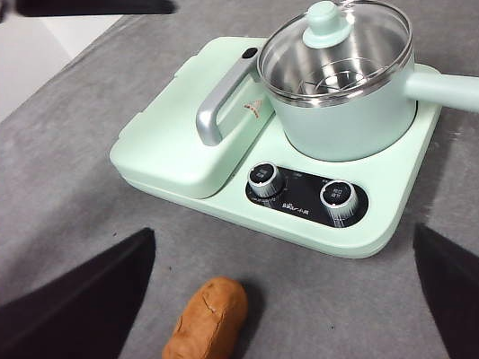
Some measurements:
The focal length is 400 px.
Please, the length of the lid at (341, 49) in inches?
about 6.2 in
